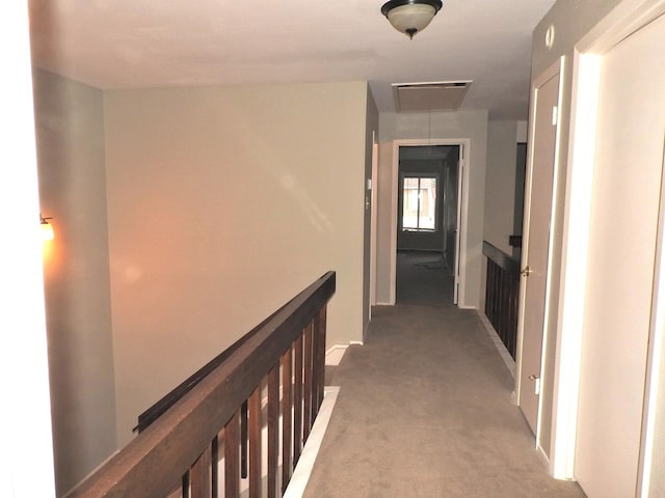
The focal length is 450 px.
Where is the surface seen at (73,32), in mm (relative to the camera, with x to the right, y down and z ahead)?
(-1650, -1379, 2891)

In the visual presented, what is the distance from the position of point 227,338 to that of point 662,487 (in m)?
3.69

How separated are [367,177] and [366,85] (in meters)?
0.85

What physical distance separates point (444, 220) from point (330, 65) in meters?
7.42

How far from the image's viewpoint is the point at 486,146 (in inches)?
216

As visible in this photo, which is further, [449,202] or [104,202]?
[449,202]

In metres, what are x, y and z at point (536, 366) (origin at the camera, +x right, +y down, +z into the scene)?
(1.15, 0.66, 2.55)

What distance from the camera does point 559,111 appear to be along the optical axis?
2264 mm

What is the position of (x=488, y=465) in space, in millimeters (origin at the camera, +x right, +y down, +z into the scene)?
(795, 1101, 2309)

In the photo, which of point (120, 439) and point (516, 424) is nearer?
point (516, 424)

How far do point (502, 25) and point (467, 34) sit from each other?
231mm

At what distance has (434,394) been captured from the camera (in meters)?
3.11

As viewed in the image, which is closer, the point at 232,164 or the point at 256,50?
the point at 256,50

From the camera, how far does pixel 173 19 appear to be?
8.74 feet

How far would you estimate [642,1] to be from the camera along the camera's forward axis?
1.52m

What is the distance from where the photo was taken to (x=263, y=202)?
4285mm

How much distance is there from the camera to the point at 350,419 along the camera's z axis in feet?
9.09

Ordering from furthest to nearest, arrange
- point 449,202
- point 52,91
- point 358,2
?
point 449,202
point 52,91
point 358,2

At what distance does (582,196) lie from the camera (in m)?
2.08

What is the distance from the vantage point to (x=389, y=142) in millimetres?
5539

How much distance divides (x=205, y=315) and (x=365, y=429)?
2374mm

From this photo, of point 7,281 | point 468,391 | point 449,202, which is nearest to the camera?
point 7,281

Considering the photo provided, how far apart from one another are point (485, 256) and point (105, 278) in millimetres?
4269
